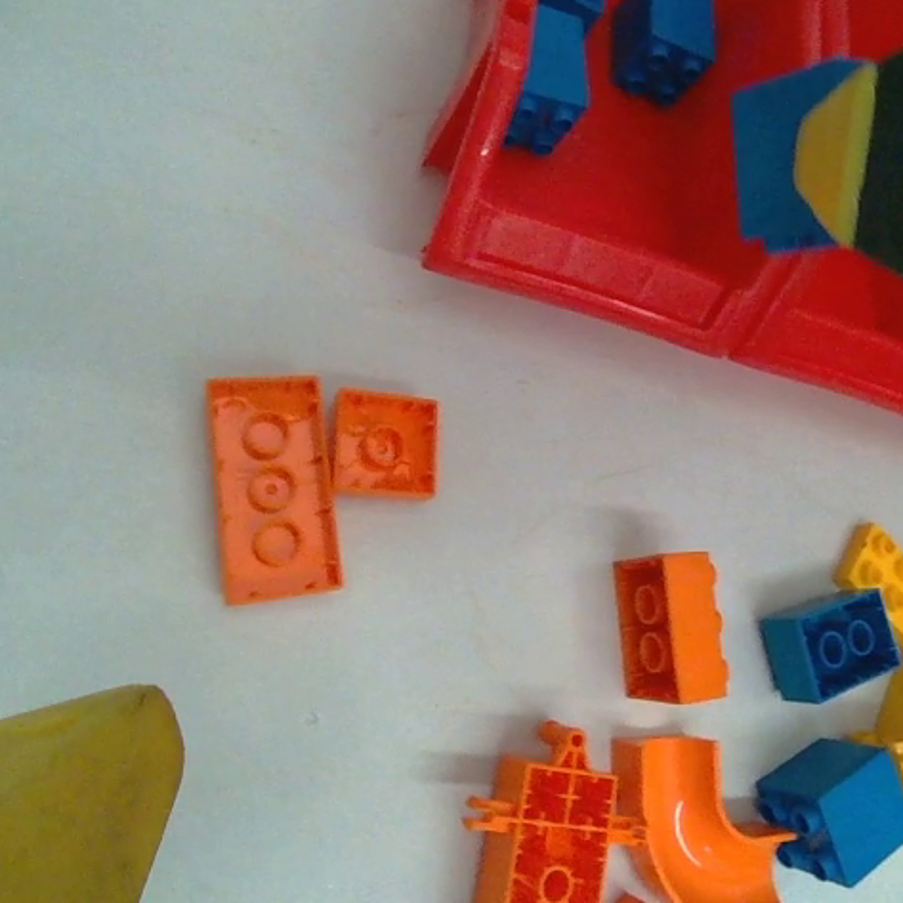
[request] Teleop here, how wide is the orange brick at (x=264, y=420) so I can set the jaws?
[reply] 3.1 centimeters
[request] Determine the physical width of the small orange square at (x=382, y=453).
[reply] 3.3 centimeters
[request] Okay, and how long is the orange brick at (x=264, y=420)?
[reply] 6.4 centimeters
